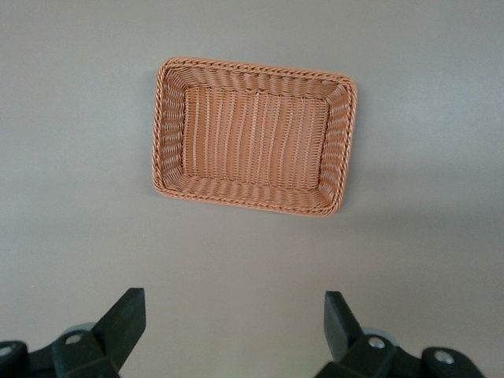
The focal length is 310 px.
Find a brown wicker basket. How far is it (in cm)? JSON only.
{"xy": [250, 135], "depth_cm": 58.8}
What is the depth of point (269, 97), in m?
0.573
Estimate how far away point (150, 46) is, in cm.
57.8
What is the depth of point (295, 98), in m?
0.569
